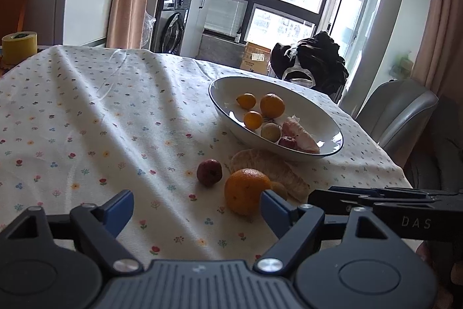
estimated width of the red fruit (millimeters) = 27
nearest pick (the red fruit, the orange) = orange
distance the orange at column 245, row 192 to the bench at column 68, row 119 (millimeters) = 219
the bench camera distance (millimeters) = 268
